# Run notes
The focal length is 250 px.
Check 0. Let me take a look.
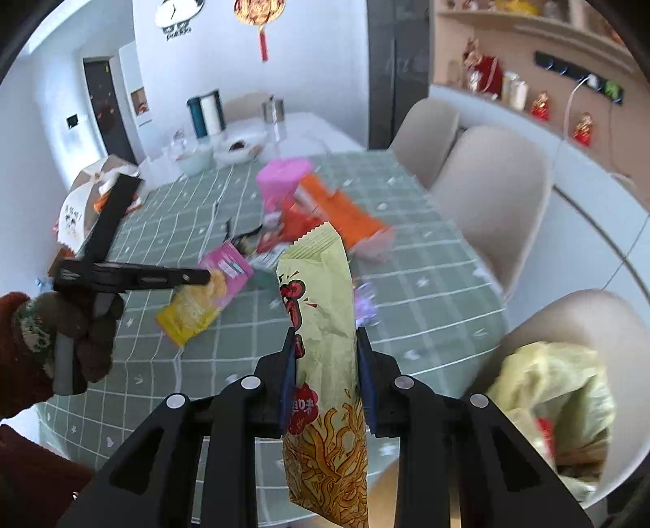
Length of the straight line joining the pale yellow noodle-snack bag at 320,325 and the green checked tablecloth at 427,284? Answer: Somewhere around 10.3in.
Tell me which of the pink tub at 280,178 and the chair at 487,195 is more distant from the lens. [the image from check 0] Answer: The chair lies farther out.
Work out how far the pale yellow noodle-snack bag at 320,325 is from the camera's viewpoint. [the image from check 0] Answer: Estimated at 4.2in.
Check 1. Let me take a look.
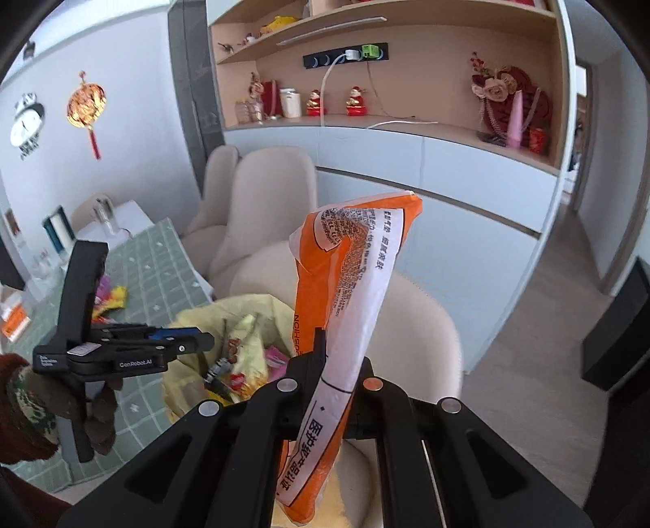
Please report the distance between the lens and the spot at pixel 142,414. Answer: That's 10.2in.
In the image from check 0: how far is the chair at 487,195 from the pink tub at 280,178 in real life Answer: I'd say 29.0in.
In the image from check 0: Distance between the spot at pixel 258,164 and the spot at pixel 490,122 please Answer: Roughly 38.4in.
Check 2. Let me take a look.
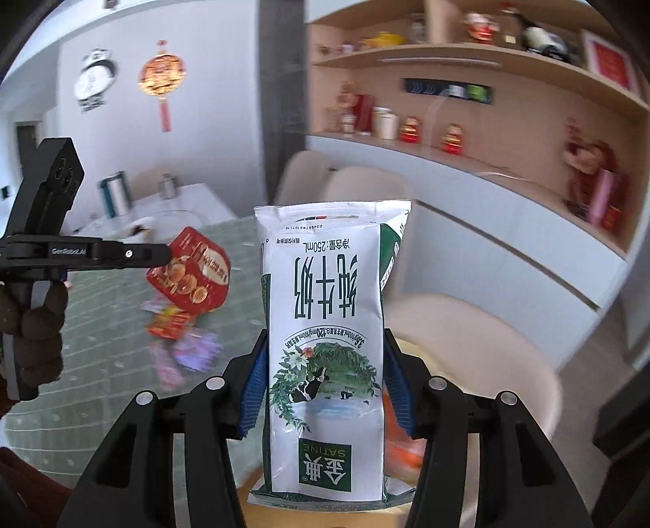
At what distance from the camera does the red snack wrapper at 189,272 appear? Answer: It's about 7.9in away.
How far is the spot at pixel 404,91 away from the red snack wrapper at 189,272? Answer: 53.9in or so.
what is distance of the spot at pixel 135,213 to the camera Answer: 38.2in or so.
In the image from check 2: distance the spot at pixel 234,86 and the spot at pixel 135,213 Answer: Roughly 57.8in in a straight line.
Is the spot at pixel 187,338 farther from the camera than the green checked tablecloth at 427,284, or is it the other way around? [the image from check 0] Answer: The green checked tablecloth at 427,284 is deeper.
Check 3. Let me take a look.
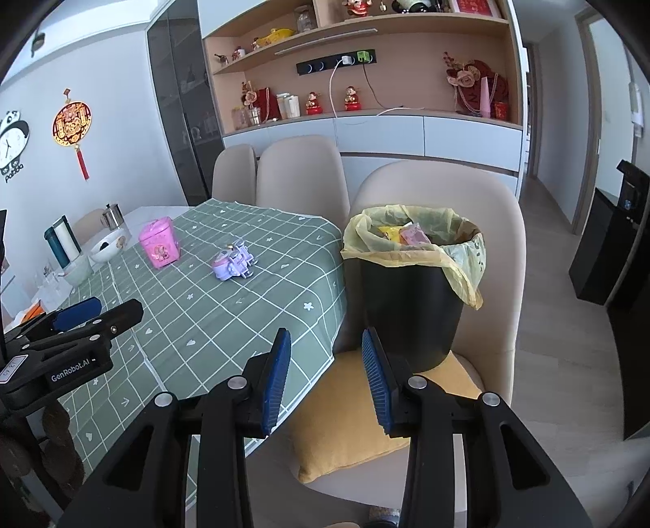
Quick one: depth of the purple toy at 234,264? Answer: That's 15.5in.
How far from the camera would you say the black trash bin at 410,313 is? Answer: Looks like 15.0in.
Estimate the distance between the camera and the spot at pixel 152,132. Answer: 62.1in.
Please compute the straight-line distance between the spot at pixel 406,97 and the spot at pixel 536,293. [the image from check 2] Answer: It comes to 43.5in.
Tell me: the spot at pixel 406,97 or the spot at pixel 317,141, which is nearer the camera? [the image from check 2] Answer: The spot at pixel 406,97 sits closer.
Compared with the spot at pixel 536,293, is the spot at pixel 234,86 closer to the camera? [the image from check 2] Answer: no
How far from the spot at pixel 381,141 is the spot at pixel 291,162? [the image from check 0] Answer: 69.7in or so.
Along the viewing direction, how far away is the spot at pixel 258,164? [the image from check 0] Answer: Around 24.5in.
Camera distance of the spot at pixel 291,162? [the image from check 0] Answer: Looks like 15.3in.
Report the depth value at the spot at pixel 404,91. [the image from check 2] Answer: Roughly 40.4in.
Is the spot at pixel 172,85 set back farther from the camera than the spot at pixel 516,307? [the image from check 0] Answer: yes
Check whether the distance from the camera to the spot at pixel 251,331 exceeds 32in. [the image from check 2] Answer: no
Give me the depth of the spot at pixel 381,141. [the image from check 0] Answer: It's roughly 72.1in from the lens.
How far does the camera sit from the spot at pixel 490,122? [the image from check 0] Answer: 30.2in or so.
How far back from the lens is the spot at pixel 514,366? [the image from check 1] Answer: Close to 37.6in.
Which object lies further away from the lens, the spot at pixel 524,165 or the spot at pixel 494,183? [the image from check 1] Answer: The spot at pixel 494,183 is the farther one.
